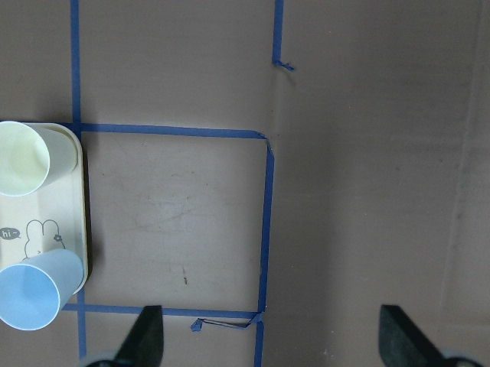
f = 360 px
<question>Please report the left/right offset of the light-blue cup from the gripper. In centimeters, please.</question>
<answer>left 27.5 cm</answer>
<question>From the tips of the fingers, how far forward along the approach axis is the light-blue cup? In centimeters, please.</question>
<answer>27.1 cm</answer>
